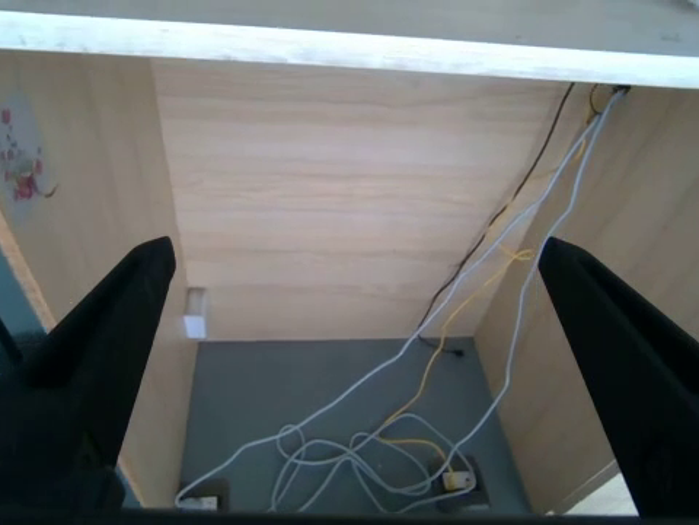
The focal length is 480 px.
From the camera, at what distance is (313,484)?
3.369 feet

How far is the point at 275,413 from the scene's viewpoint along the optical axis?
111.1 cm

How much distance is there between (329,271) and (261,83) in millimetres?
442

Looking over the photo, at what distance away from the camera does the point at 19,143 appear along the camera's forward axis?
33.5 cm

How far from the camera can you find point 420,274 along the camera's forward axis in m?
1.113

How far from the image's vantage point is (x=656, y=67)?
0.280 metres

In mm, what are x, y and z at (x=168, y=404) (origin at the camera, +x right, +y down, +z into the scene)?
(-330, 259, 875)

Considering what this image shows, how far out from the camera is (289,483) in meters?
1.021

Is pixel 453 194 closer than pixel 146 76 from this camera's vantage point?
No

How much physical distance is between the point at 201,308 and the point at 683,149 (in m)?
0.865

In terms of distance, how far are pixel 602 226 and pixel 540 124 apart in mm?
204

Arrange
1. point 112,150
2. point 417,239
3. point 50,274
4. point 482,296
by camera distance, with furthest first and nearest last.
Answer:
point 482,296 > point 417,239 > point 112,150 > point 50,274

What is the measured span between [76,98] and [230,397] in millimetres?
830

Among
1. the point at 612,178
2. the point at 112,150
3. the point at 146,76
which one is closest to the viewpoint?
the point at 112,150

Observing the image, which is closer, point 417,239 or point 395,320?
point 417,239

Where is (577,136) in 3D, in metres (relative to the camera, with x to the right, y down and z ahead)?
(0.402, -0.222, 0.894)

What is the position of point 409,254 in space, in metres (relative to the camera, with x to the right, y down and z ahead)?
(0.128, -0.015, 1.059)

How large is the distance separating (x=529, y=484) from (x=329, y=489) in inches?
17.00

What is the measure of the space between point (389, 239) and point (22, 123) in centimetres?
75.1

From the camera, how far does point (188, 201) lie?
0.869m

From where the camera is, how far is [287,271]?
1042 mm

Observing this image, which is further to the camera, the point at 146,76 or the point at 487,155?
the point at 487,155

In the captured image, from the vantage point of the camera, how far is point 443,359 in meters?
1.249
